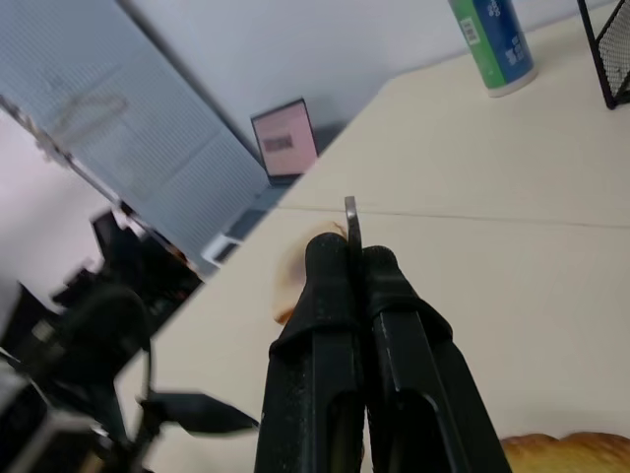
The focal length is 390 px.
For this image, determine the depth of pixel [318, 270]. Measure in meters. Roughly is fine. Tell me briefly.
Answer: From the viewpoint of this photo, pixel [318, 270] is 0.08 metres away.
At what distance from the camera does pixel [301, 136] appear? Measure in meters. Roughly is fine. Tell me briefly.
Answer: In camera coordinates, pixel [301, 136] has a depth of 1.04 metres.
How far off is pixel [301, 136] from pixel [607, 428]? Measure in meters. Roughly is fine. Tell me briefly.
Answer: As the crow flies, pixel [607, 428] to pixel [301, 136] is 0.93 metres.
